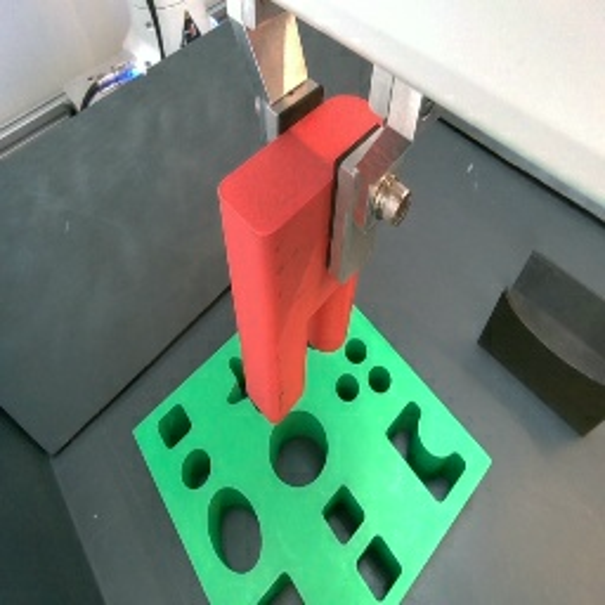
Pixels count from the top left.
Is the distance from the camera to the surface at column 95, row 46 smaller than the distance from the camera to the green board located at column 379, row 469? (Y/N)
N.
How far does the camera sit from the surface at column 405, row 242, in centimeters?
49.4 cm.
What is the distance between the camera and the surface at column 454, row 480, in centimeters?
33.9 cm.
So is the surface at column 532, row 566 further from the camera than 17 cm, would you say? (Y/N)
Y.
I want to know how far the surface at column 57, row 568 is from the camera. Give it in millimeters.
311 mm.
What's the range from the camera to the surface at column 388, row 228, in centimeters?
50.7 cm.
